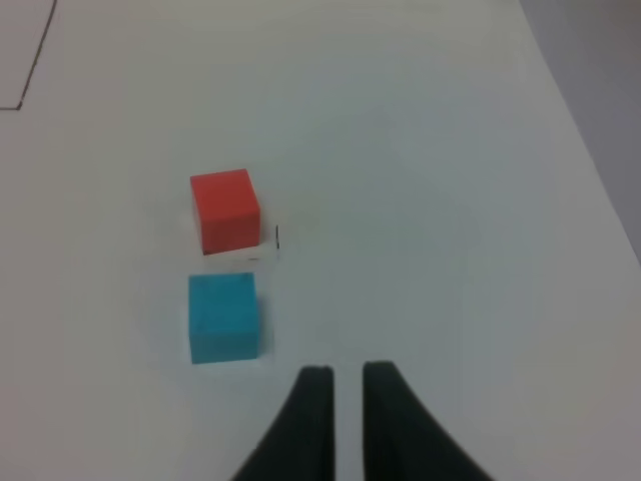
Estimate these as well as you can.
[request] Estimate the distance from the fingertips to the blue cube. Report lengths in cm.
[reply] Roughly 25.1 centimeters
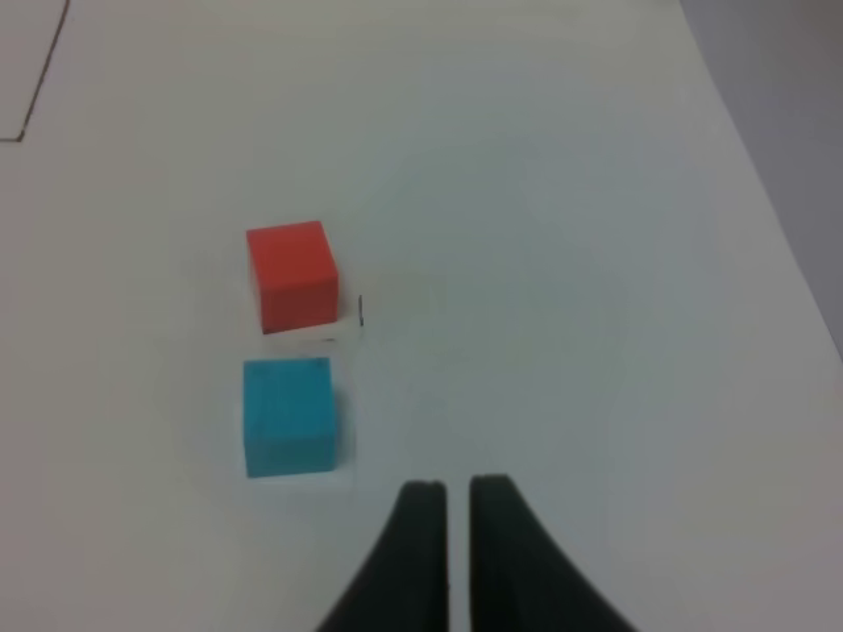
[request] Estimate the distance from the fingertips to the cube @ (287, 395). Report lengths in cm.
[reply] Roughly 25.2 centimeters
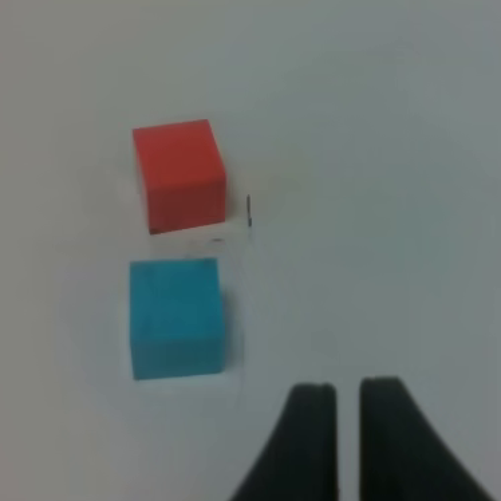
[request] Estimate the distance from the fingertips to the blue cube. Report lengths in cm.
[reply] Roughly 24.3 centimeters
